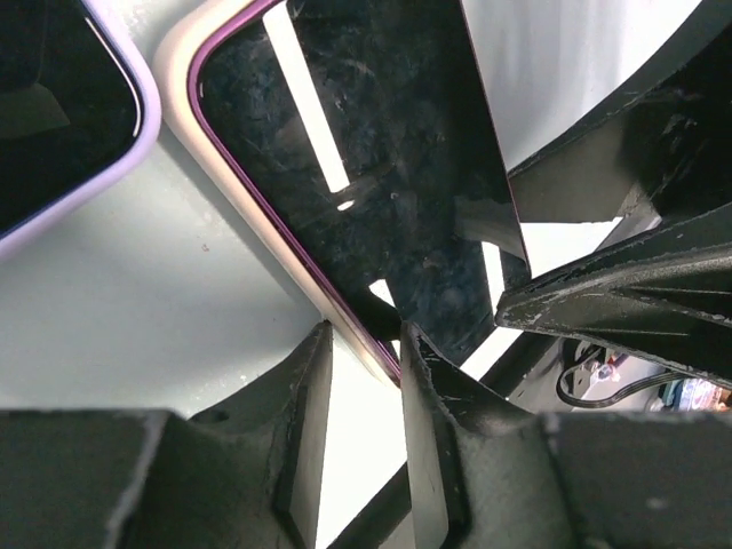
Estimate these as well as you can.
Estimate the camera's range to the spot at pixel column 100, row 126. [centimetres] ~7.8 centimetres
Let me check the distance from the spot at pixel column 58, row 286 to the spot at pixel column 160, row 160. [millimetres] ~34 millimetres
